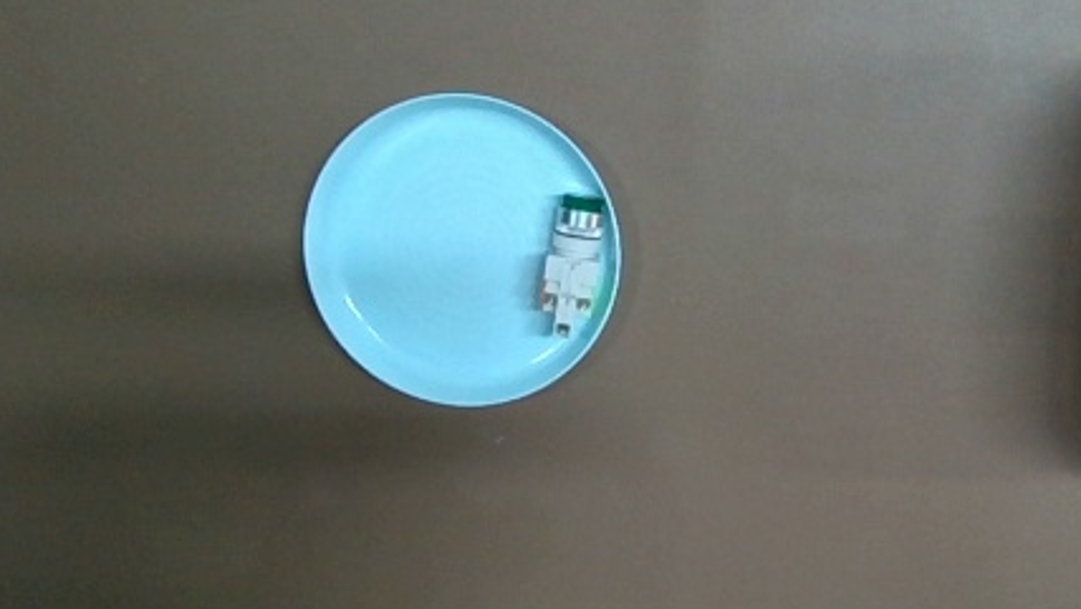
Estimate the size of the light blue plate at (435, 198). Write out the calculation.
True size ~ 18.6 cm
Edge pixels: (304, 250), (620, 250)
Size in pixels = 620 - 304 = 316 px
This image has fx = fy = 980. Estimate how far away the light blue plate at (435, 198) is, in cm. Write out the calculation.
Depth = focal length * true size / size in pixels = 980 * 18.6 / 316 = 57.7 cm
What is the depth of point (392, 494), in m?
0.622
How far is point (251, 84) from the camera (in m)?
0.565
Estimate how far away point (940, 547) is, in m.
0.632
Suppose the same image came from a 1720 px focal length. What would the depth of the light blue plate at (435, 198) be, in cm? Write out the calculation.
Depth = focal length * true size / size in pixels = 1720 * 18.6 / 316 = 101.2 cm
